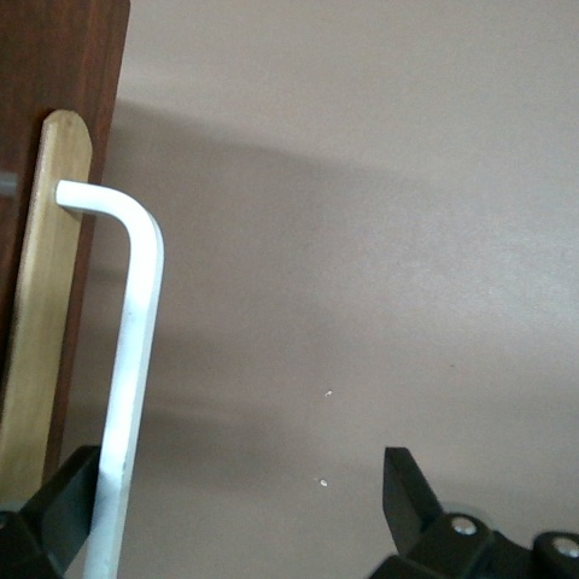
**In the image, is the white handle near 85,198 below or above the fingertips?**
The white handle near 85,198 appears above the fingertips in the image.

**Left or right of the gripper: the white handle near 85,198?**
I'd say left.

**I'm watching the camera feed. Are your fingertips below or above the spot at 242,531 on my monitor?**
In the picture, the fingertips are above the spot at 242,531.

